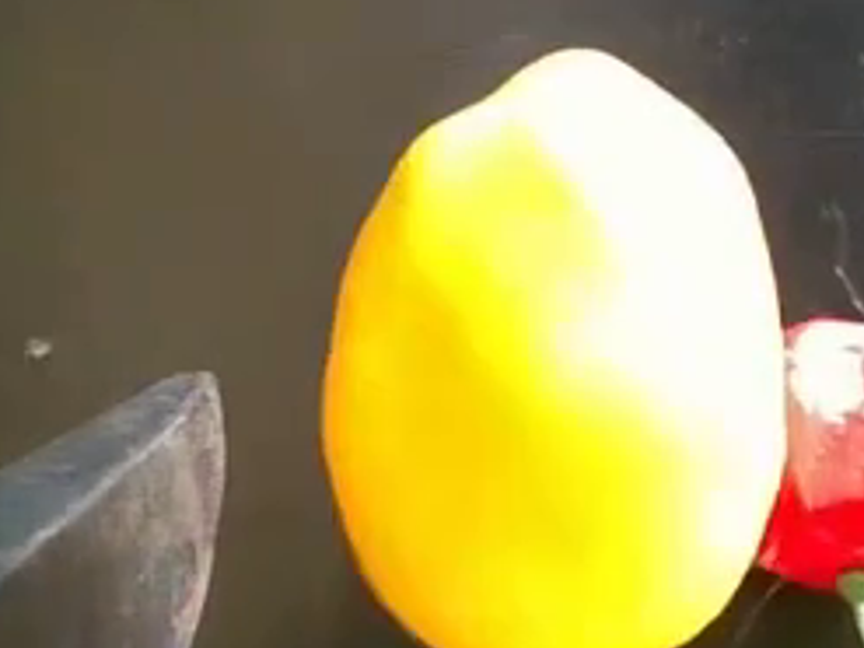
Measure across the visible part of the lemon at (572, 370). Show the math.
Real span ~ 5.7 cm
Opposite edges: (323, 381), (781, 361)
Apparent span = sqrt((781 - 323)**2 + (381 - 361)**2) = 458 px
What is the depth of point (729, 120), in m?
0.192
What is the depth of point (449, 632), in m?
0.127
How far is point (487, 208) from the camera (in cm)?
13.1
